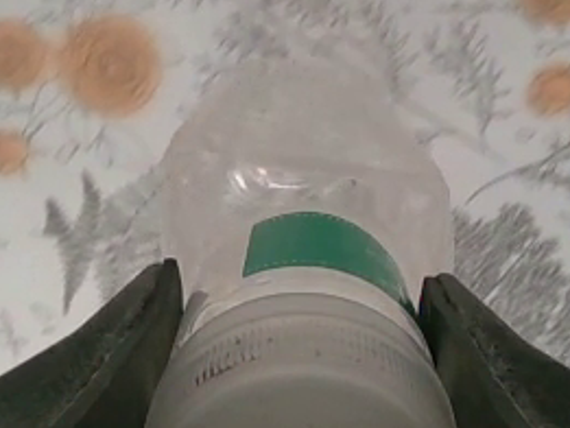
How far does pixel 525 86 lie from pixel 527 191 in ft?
0.14

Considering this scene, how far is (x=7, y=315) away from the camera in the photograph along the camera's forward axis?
37.0 cm

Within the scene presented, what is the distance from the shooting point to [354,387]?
0.337 feet

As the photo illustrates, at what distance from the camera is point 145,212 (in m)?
0.35

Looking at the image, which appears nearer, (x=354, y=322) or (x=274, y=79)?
(x=354, y=322)

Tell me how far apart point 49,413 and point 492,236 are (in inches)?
11.08

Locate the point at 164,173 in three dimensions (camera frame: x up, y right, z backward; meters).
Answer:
(0.017, -0.048, -0.350)

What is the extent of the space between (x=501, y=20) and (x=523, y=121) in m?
0.04

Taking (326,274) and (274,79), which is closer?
(326,274)

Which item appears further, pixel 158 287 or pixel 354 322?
pixel 158 287

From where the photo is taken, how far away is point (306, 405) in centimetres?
10.3

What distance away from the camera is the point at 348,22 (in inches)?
13.00

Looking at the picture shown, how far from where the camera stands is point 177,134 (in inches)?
13.56

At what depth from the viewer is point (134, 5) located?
0.34m

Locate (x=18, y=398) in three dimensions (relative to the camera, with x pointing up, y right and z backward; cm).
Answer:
(-1.9, -2.7, -8.9)

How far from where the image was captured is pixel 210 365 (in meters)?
0.11

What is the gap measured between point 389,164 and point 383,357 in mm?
205
